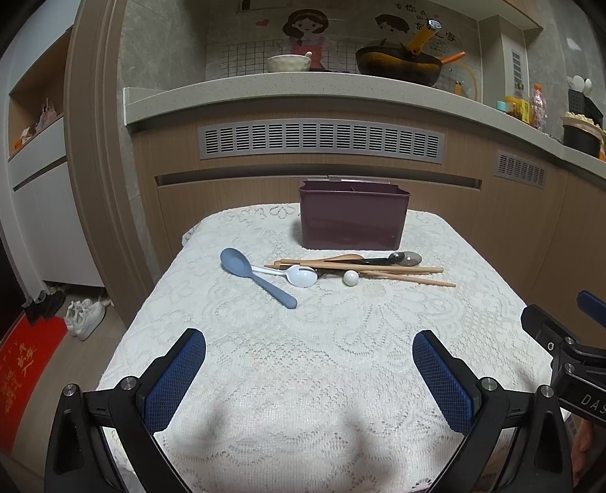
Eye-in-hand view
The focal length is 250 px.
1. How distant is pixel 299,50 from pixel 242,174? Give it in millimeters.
772 millimeters
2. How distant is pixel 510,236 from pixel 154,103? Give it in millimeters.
1136 millimeters
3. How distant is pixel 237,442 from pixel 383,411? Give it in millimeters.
133 millimeters
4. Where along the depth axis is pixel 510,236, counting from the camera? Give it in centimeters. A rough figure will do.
62 centimeters
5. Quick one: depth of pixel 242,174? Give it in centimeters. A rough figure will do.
57 centimeters
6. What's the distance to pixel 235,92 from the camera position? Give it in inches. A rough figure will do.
18 inches
